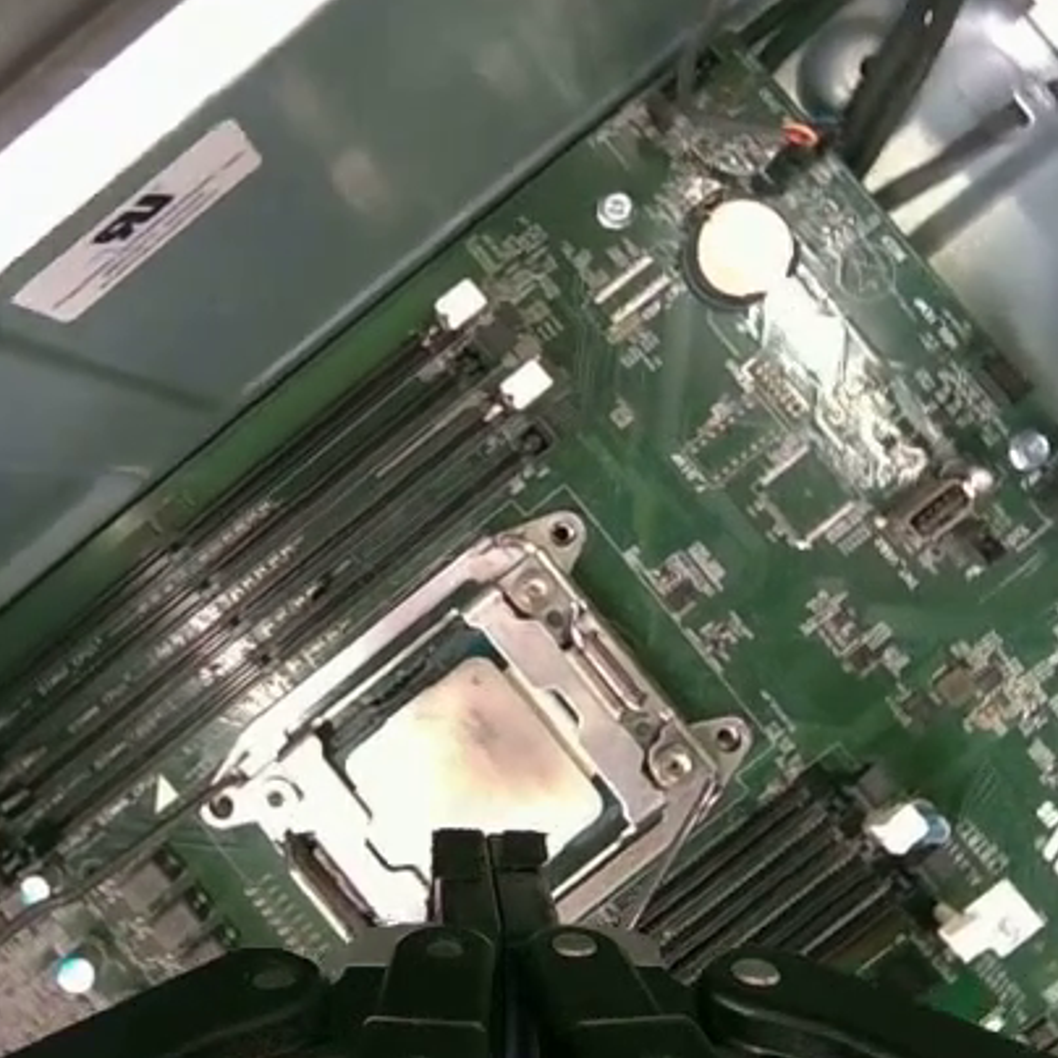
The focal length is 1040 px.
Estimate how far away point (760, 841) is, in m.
0.216
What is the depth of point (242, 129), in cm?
11.0
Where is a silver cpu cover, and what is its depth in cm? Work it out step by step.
Location: (485, 708)
Opposite edges: (314, 903), (628, 649)
Apparent size = sqrt((628 - 314)^2 + (903 - 649)^2) = 404 px
Physical size ≈ 8.4 cm
Distance = focal length * physical size / apparent size = 1040 * 8.4 / 404 = 21.6 cm
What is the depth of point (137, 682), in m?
0.223
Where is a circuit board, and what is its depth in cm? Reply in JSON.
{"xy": [834, 546], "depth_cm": 21.9}
